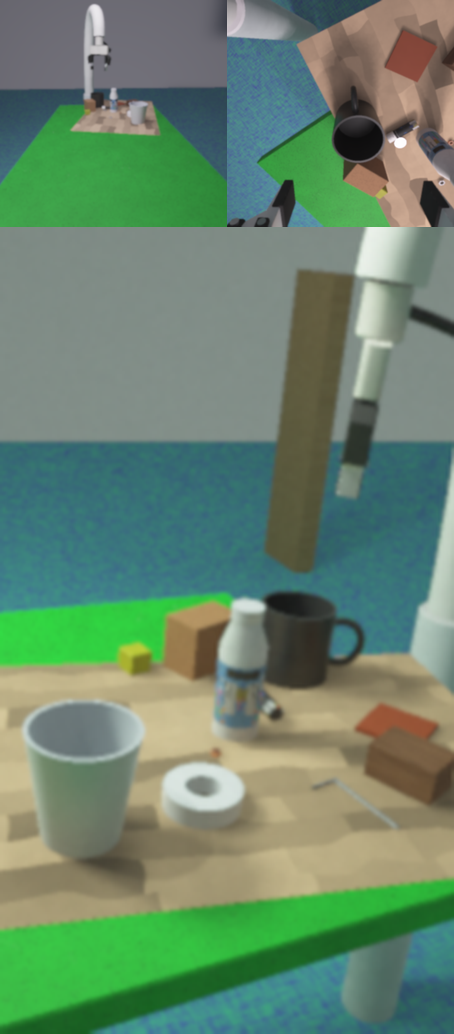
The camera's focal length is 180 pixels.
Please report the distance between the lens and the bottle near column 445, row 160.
Roughly 270 mm from the viewpoint.
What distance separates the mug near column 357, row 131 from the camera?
About 364 mm from the camera.
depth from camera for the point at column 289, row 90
It's roughly 1060 mm from the lens.
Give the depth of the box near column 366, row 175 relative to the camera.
That's 331 mm.
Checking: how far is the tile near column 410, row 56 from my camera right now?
Estimated at 306 mm.
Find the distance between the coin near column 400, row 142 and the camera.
Estimated at 372 mm.
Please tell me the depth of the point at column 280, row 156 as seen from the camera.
400 mm or so.
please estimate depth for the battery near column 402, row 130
345 mm.
